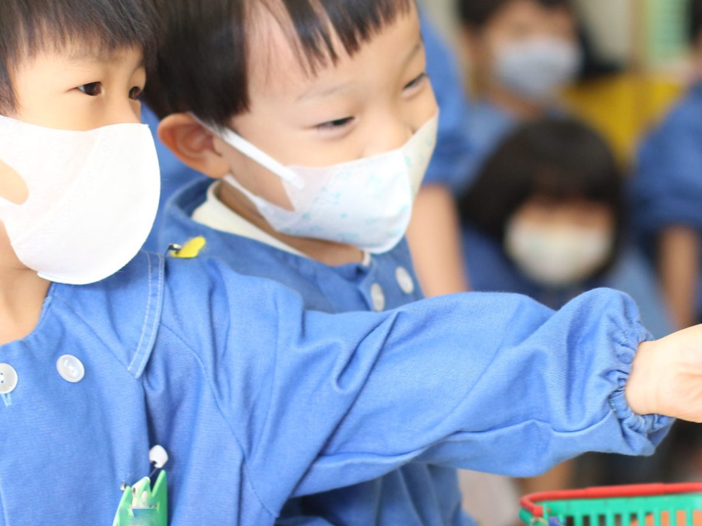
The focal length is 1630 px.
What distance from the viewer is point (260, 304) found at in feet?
4.21

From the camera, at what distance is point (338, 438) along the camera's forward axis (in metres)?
1.26

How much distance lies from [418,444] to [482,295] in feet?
0.41

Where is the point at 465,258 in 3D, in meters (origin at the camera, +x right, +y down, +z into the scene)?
(0.23, -0.01, 3.25)

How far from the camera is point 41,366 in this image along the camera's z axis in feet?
3.87

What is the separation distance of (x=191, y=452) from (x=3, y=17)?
0.35 meters

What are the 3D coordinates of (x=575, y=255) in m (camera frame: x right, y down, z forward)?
(0.43, -0.01, 3.17)

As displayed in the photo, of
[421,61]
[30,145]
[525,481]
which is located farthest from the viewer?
[525,481]

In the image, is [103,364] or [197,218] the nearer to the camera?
[103,364]

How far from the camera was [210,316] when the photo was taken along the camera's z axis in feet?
4.17

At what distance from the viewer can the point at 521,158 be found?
3.20m

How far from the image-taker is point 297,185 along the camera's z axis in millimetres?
1397

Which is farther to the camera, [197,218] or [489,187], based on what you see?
[489,187]

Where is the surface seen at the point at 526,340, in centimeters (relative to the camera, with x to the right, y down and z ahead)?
(13, 6, 120)

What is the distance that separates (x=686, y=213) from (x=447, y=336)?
2.45m

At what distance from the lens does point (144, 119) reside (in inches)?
59.1

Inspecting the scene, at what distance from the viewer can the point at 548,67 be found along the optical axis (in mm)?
3644

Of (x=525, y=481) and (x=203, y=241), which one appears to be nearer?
(x=203, y=241)

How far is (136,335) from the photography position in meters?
1.23

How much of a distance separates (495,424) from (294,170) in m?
0.31

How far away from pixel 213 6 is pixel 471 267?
1.88 metres

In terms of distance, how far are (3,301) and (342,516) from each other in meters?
0.36

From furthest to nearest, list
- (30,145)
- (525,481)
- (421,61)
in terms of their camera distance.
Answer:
(525,481) → (421,61) → (30,145)
